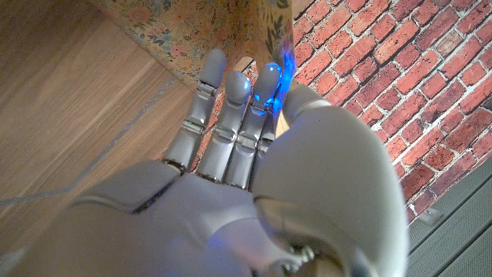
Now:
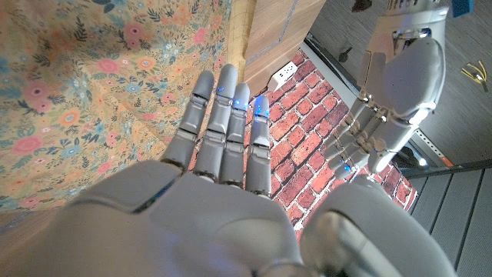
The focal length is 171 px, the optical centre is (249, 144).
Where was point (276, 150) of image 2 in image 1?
[355, 47]
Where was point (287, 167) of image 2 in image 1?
[367, 66]
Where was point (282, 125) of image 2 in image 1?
[365, 16]
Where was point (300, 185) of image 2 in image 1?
[382, 86]
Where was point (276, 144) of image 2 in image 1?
[356, 40]
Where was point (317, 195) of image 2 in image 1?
[405, 96]
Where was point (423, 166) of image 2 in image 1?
out of view
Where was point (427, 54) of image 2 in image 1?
out of view
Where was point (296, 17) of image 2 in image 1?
out of view
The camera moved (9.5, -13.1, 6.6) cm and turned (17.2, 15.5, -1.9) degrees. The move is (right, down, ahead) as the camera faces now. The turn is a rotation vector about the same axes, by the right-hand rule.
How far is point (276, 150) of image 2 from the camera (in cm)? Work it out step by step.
Match in image 1: (355, 47)
Lens distortion: small, but non-square pixels can throw off triangulation
Depth by eye ≈ 72.7 cm
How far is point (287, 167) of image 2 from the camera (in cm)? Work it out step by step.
Match in image 1: (367, 66)
Lens distortion: small, but non-square pixels can throw off triangulation
Depth by eye ≈ 71.7 cm
